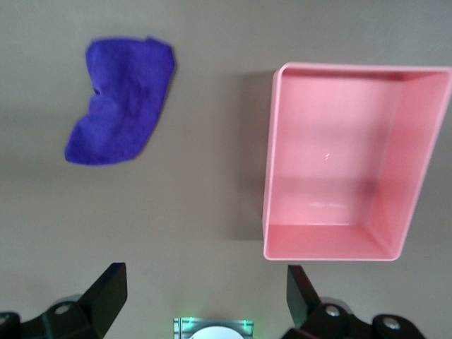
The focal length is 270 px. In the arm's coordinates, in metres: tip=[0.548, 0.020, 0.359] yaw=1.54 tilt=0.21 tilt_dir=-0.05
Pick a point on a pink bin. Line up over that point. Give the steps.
Pink bin: pixel (355, 128)
Spot straight below the gripper: (220, 140)
Gap right in the picture ≈ 0.245 m
Gap up in the picture ≈ 0.020 m
Picture right, in the arm's axes = (cos(yaw), sin(yaw)) = (cos(1.54), sin(1.54)) = (0.031, 1.000)
Picture up, in the arm's axes = (-sin(yaw), cos(yaw)) = (-1.000, 0.031)
Move = gap right * picture right + gap up * picture up = 0.245 * (0.031, 1.000) + 0.020 * (-1.000, 0.031) = (-0.012, 0.246) m
Goal = tip + move = (0.548, 0.020) + (-0.012, 0.246) = (0.536, 0.266) m
Length of the move = sqrt((-0.012)^2 + 0.246^2) = 0.246 m
Lined up before the move (within 0.02 m)? 0.246 >= 0.02, so no
